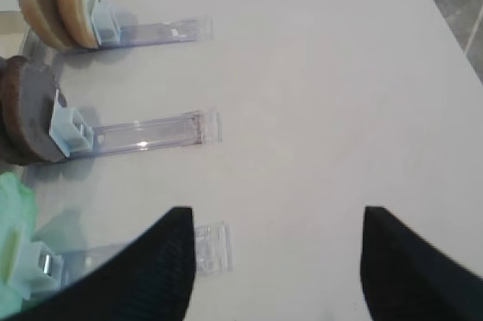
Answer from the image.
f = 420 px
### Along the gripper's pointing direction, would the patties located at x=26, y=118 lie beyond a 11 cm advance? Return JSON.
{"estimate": true}

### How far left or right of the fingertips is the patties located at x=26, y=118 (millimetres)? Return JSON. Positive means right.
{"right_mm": -192}

